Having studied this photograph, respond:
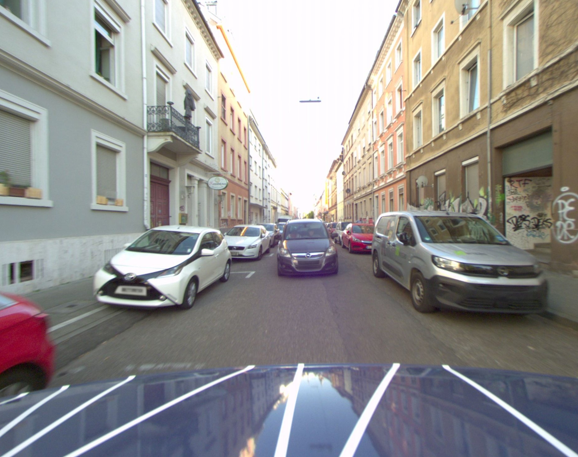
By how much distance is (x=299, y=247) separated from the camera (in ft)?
26.3

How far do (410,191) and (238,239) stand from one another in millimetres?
10815

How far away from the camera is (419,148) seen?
609 inches

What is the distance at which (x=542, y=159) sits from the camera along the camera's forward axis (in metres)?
7.38

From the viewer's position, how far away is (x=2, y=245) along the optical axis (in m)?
5.55

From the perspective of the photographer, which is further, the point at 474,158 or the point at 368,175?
the point at 368,175

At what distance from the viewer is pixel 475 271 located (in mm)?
3920

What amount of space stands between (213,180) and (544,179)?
1430 centimetres

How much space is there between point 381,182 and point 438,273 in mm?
20201

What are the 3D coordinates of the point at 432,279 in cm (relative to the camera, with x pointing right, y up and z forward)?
(222, -78, 427)

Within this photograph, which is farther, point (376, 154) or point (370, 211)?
point (370, 211)

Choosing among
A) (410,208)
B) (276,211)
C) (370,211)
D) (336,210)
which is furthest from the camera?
(336,210)

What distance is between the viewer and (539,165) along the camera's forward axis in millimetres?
7486

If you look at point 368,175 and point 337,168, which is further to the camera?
point 337,168

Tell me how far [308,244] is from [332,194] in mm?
61782

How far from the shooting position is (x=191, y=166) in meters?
14.0

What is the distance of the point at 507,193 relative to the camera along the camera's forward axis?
8812 millimetres

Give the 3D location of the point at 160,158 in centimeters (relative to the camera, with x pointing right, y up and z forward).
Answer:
(-494, 273, 1115)

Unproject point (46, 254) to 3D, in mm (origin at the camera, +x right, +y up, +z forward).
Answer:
(-5206, -553, 6334)

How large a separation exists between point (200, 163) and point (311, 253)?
987 cm

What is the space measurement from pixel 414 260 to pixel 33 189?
25.7 feet

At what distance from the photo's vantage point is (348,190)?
131 feet

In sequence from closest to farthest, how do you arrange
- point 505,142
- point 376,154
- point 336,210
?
point 505,142, point 376,154, point 336,210
